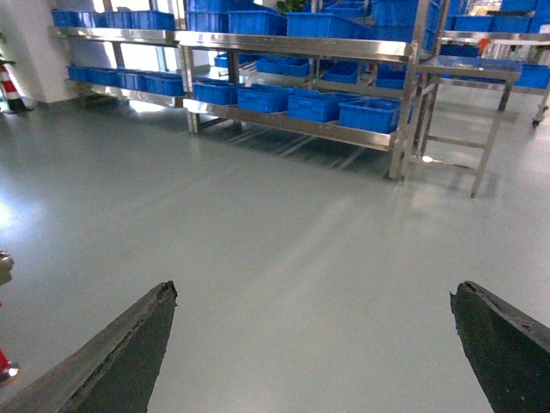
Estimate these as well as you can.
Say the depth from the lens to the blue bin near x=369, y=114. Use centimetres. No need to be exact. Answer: 224 cm.
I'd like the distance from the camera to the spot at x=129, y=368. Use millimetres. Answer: 74 mm.
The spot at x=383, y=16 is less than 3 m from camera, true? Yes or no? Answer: Yes.
